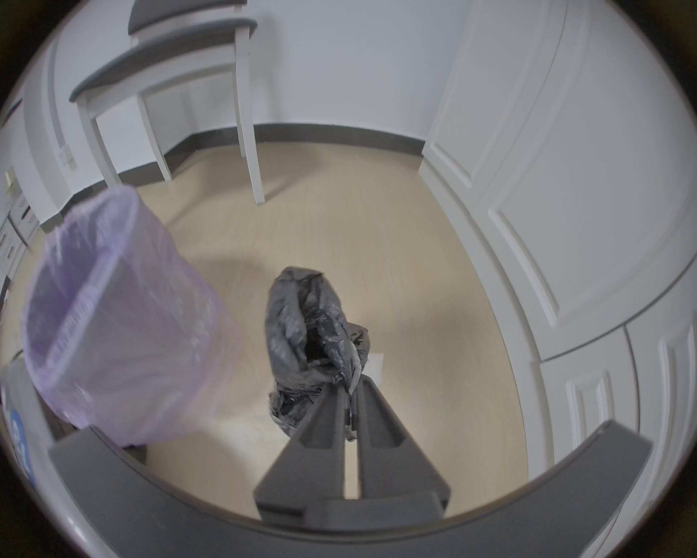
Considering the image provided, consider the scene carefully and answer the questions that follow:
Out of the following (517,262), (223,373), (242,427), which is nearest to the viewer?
(242,427)

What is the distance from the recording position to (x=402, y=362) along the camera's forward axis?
0.305 m

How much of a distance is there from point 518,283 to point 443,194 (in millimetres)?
404

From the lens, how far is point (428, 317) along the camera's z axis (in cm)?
36.1

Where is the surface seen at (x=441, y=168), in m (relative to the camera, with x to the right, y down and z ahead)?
(0.314, -0.374, 0.538)

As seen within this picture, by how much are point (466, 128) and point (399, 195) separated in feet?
0.989

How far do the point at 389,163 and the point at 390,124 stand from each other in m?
0.207

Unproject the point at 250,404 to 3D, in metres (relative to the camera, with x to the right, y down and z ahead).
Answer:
(-0.148, 0.188, 0.234)

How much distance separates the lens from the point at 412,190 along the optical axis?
2.069 ft

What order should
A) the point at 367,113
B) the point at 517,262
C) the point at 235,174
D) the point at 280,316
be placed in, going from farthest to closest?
the point at 367,113 > the point at 235,174 > the point at 517,262 > the point at 280,316

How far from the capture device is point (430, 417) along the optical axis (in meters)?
0.257

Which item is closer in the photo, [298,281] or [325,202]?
[298,281]

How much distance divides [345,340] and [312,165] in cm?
72.5

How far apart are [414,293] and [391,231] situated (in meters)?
0.186

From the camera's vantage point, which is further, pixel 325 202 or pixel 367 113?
pixel 367 113

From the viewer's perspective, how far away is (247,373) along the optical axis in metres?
0.258

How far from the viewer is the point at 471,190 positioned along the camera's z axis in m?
0.429

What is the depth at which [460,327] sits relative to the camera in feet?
1.173

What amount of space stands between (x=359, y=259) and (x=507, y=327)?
0.376 m

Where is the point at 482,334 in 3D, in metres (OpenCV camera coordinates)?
(0.297, 0.121, 0.354)

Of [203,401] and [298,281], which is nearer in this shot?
[298,281]

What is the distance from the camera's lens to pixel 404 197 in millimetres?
593

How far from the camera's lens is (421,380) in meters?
0.290
